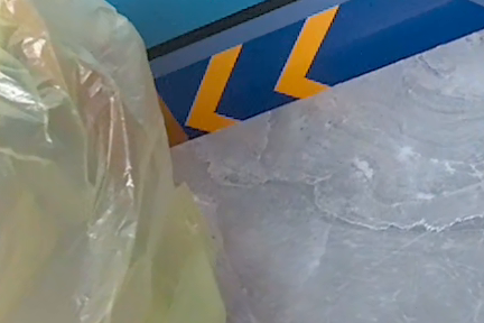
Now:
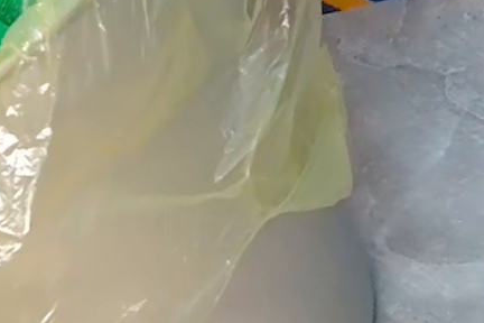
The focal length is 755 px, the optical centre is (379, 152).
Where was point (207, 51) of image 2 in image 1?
[50, 226]
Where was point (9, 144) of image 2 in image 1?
out of view
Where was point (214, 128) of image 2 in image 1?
[65, 299]
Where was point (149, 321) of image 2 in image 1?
out of view
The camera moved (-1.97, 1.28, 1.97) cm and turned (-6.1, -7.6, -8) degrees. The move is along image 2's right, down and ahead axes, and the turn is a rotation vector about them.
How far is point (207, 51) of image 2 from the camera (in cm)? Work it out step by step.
Same point in image 1: (50, 226)
Lens distortion: small, but non-square pixels can throw off triangulation
Depth ~ 23.8 cm
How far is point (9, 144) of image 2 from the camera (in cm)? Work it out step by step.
Same point in image 1: out of view, so can't triangulate
Depth ~ 19.4 cm
